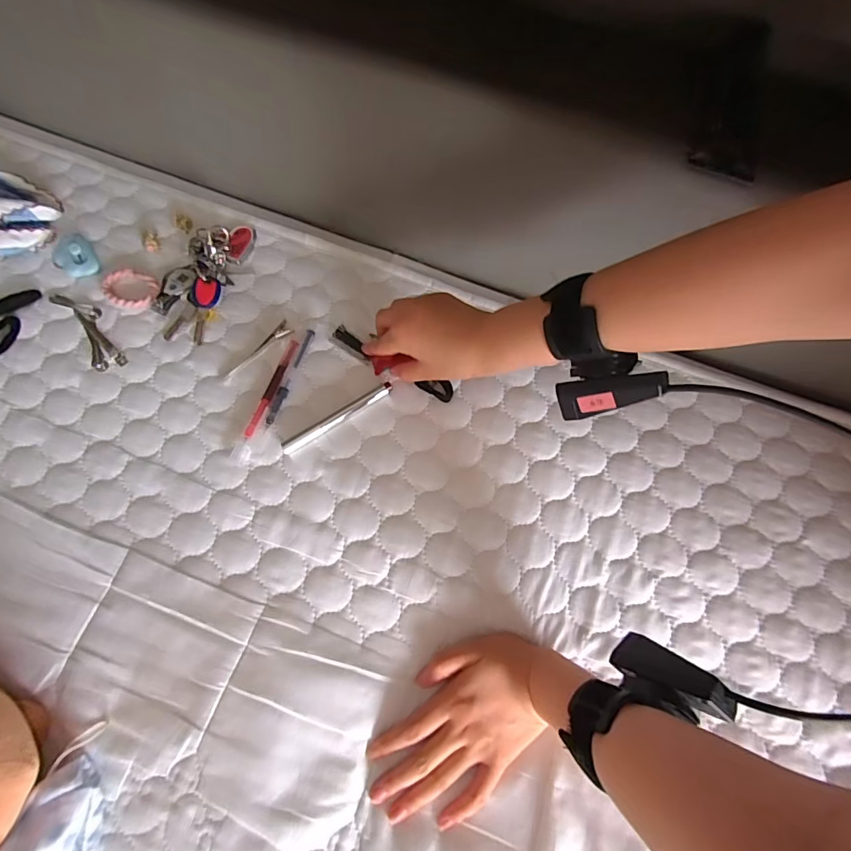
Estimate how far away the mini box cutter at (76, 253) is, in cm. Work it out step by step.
Edge pixels: (51, 259), (99, 260)
Actual span parallel to the image plane ~ 5.0 cm
Span in pixels = sqrt((99 - 51)**2 + (260 - 259)**2) = 48 px
Focal length ~ 460 px
Depth = focal length * actual span / span in pixels = 460 * 5.0 / 48 = 47.9 cm
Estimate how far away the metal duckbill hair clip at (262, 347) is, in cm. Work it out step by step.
Edge pixels: (222, 377), (289, 328)
Actual span parallel to the image plane ~ 8.3 cm
Span in pixels = sqrt((289 - 222)**2 + (377 - 328)**2) = 83 px
Depth = focal length * actual span / span in pixels = 460 * 8.3 / 83 = 46.0 cm
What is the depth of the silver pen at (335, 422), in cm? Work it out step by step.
Edge pixels: (282, 451), (392, 385)
Actual span parallel to the image plane ~ 12.2 cm
Span in pixels = sqrt((392 - 282)**2 + (451 - 385)**2) = 128 px
Depth = focal length * actual span / span in pixels = 460 * 12.2 / 128 = 43.8 cm
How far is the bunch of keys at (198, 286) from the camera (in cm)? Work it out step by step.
Edge pixels: (226, 228), (166, 340)
Actual span parallel to the image plane ~ 13.4 cm
Span in pixels = sqrt((226 - 166)**2 + (340 - 228)**2) = 127 px
Depth = focal length * actual span / span in pixels = 460 * 13.4 / 127 = 48.5 cm
